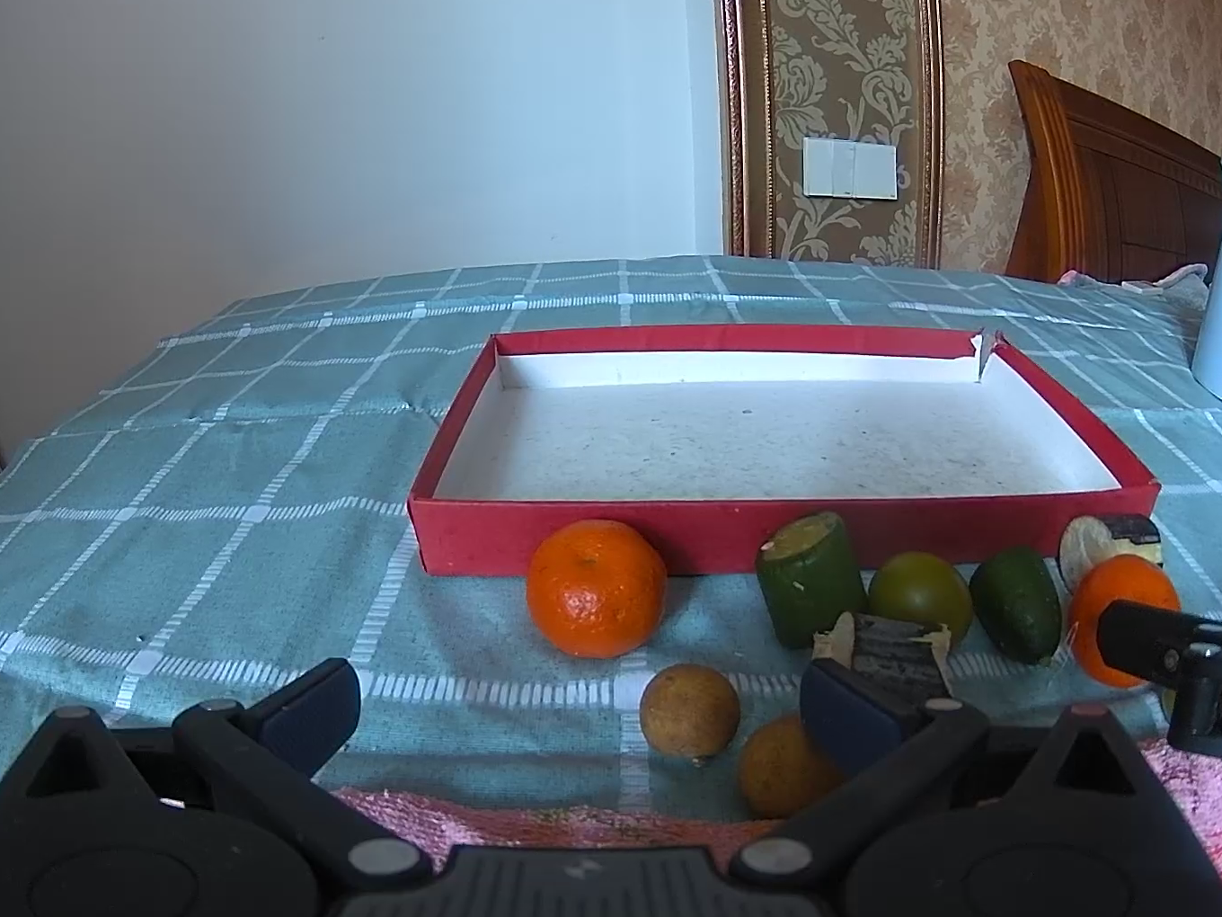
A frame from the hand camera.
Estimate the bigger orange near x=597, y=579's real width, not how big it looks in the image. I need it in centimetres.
My estimate is 4cm.
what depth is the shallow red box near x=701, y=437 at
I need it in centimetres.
Its depth is about 33cm.
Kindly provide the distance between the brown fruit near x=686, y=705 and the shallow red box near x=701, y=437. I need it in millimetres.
Just about 183mm.
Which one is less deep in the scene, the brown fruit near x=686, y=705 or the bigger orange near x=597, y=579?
Should be the brown fruit.
